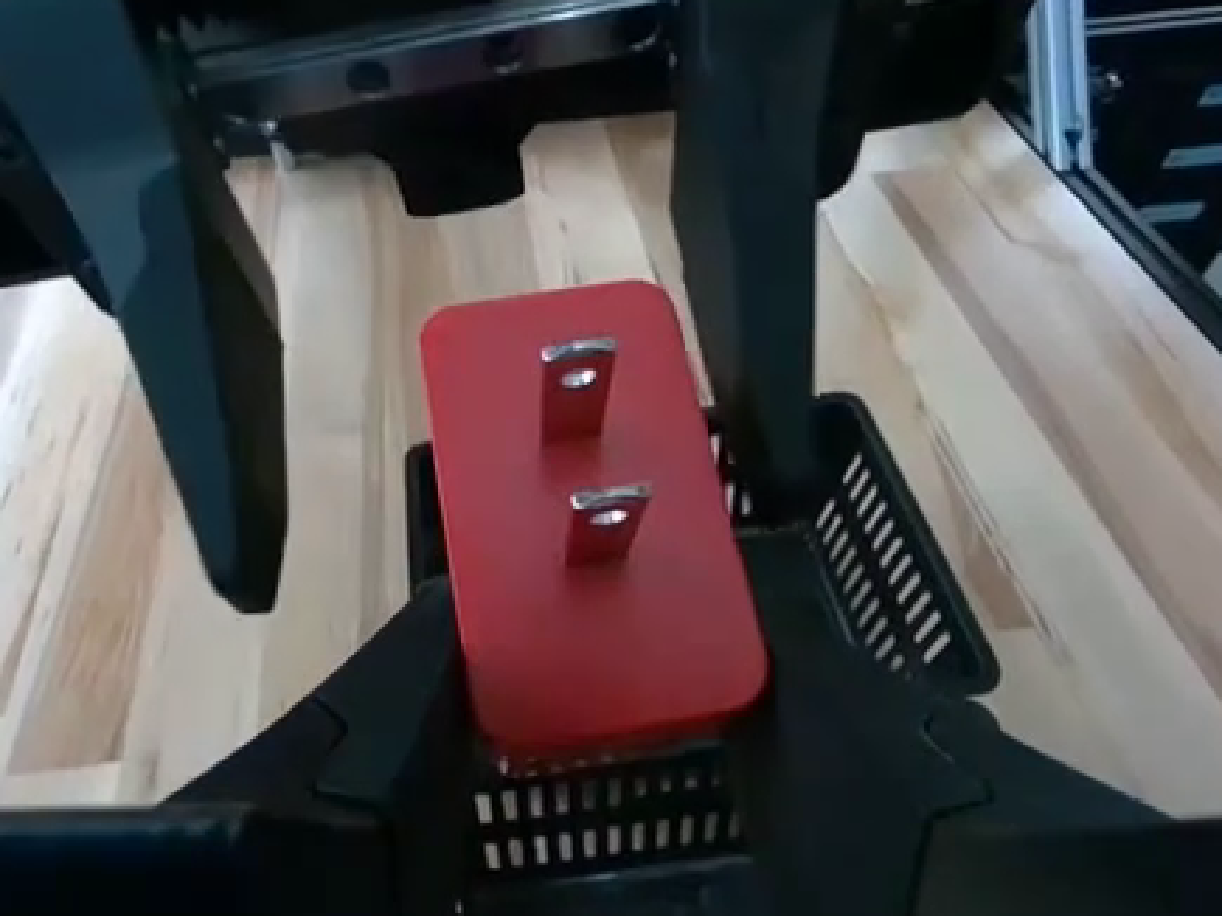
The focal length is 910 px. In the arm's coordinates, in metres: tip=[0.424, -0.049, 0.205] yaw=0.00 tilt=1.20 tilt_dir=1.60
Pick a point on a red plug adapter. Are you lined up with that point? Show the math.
Red plug adapter: at (588, 532)
Spot straight below the gripper: (595, 641)
Error right in the picture ≈ -0.001 m
Error up in the picture ≈ -0.007 m (measured parallel to the ground, though from here the point appears above the landing spot)
Picture right, in the arm's axes = (cos(yaw), sin(yaw)) = (cos(0.00), sin(0.00)) = (1.000, 0.000)
Picture up, in the arm's axes = (-sin(yaw), cos(yaw)) = (0.000, 1.000)
Move = error right × picture right + error up × picture up = -0.001 × (1.000, 0.000) + (-0.007) × (0.000, 1.000) = (-0.001, -0.007) m
Goal = tip + move = (0.424, -0.049) + (-0.001, -0.007) = (0.423, -0.056) m
Distance to move = √((-0.001)² + (-0.007)²) = 0.007 m
Lined up (within 0.02 m)? 0.007 < 0.02, so yes
